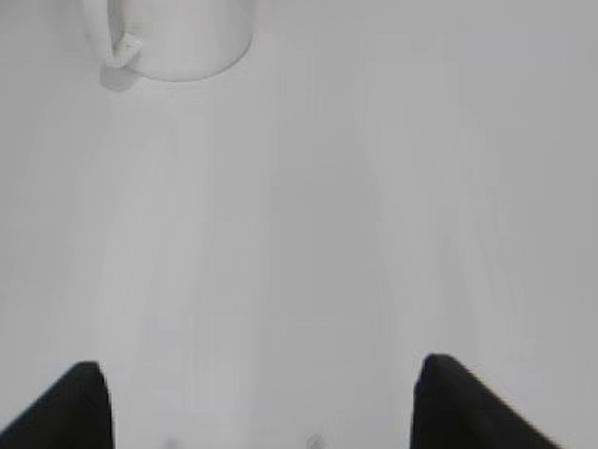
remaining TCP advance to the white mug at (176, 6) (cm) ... 28.4
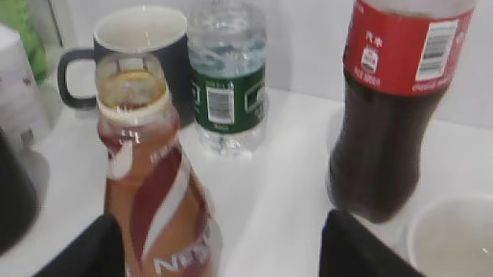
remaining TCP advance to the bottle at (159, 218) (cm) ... 7.6
